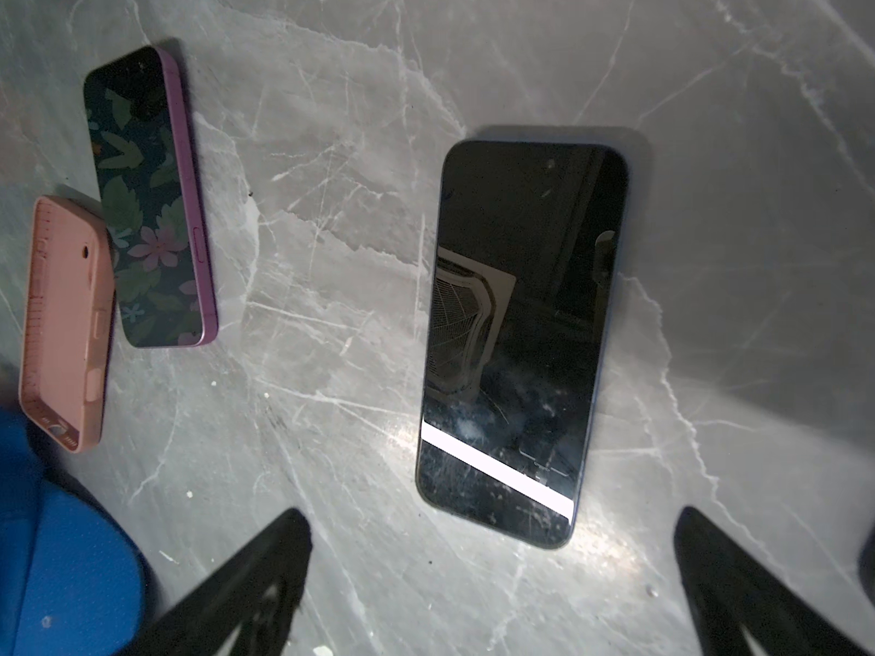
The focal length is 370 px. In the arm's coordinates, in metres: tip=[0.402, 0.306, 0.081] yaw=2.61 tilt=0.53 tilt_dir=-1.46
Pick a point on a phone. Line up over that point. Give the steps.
Phone: at (133, 89)
Going straight down, the gripper lands at: (528, 444)
Error right in the picture ≈ -0.207 m
Error up in the picture ≈ 0.157 m
Picture right, in the arm's axes = (cos(yaw), sin(yaw)) = (cos(2.61), sin(2.61)) = (-0.862, 0.507)
Picture up, in the arm's axes = (-sin(yaw), cos(yaw)) = (-0.507, -0.862)
Move = error right · picture right + error up · picture up = -0.207 · (-0.862, 0.507) + 0.157 · (-0.507, -0.862) = (0.099, -0.240) m
Target = tip + move = (0.402, 0.306) + (0.099, -0.240) = (0.501, 0.066) m
Distance to move = √(0.099² + (-0.240)²) = 0.260 m
Already lined up (within 0.02 m)? 0.260 ≥ 0.02, so no
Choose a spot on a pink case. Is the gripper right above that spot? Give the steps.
Pink case: at (71, 274)
Going straight down, the gripper lands at: (528, 444)
Error right in the picture ≈ -0.292 m
Error up in the picture ≈ 0.070 m
Picture right, in the arm's axes = (cos(yaw), sin(yaw)) = (cos(2.61), sin(2.61)) = (-0.862, 0.507)
Picture up, in the arm's axes = (-sin(yaw), cos(yaw)) = (-0.507, -0.862)
Move = error right · picture right + error up · picture up = -0.292 · (-0.862, 0.507) + 0.070 · (-0.507, -0.862) = (0.216, -0.208) m
Target = tip + move = (0.402, 0.306) + (0.216, -0.208) = (0.618, 0.098) m
Distance to move = √(0.216² + (-0.208)²) = 0.300 m
Lined up (within 0.02 m)? 0.300 ≥ 0.02, so no
